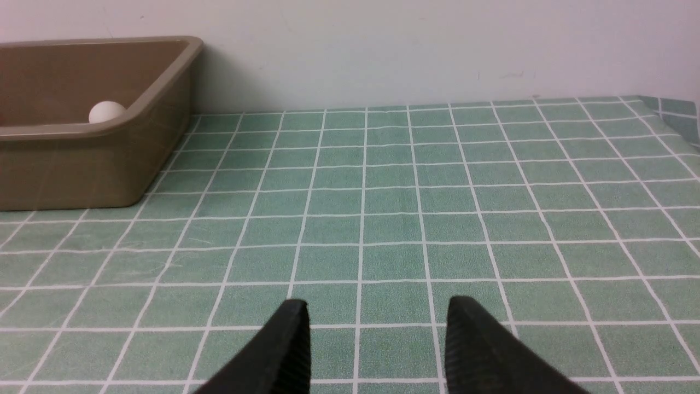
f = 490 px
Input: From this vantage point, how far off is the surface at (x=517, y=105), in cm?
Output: 56.9 cm
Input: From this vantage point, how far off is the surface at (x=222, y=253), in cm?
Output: 37.7 cm
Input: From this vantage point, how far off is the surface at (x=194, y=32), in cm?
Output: 53.8 cm
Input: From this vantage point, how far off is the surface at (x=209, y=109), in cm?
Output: 59.0 cm
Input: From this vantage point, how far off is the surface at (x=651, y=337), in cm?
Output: 29.5 cm
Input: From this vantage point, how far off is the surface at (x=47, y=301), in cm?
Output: 34.2 cm
